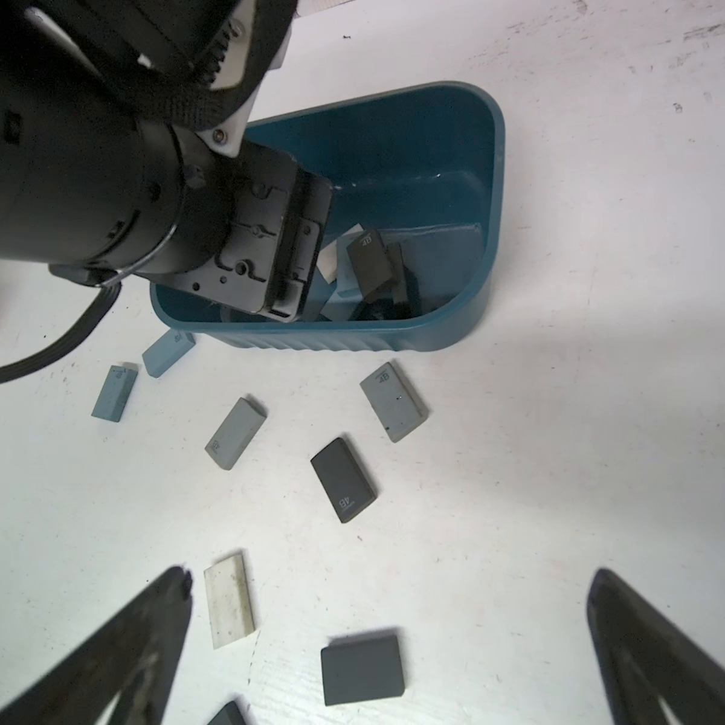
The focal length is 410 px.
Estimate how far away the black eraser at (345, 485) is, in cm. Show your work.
True size ≈ 4.5 cm
Opposite edges: (324, 447), (360, 511)
Apparent size = sqrt((360 - 324)^2 + (511 - 447)^2) = 73 px
Depth = focal length * true size / apparent size = 410 * 4.5 / 73 = 25.3 cm
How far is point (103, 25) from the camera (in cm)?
9.2
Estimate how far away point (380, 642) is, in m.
0.224
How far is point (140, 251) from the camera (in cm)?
14.4
